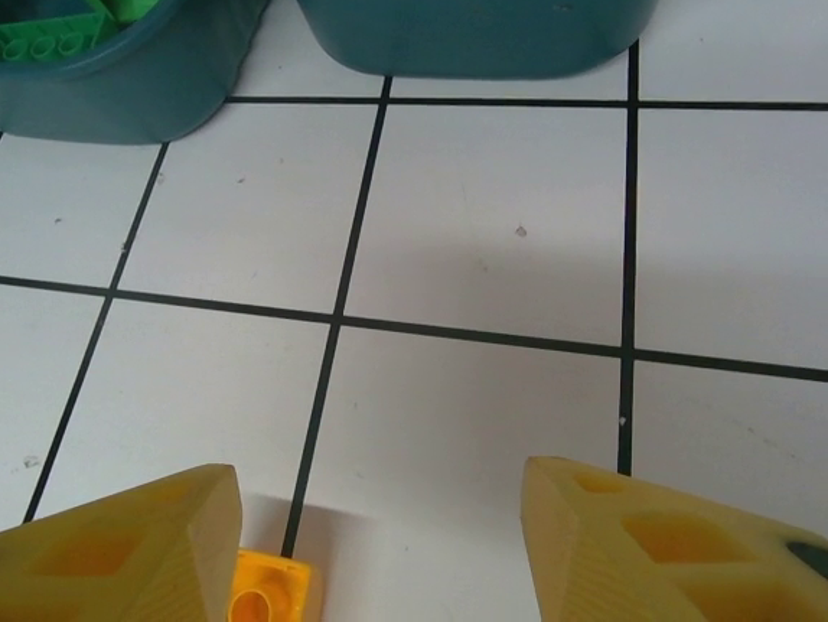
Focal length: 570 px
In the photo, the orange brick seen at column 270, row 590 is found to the left of the gripper.
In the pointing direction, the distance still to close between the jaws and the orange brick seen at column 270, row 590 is 1.4 inches.
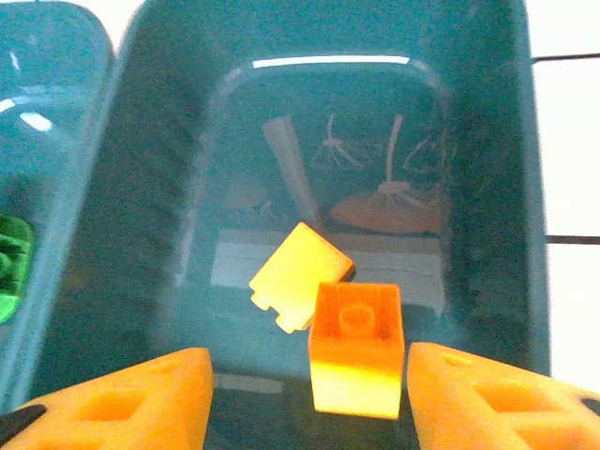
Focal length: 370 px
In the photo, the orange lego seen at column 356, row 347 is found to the right of the gripper.
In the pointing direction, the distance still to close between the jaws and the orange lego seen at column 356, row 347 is 0.9 inches.
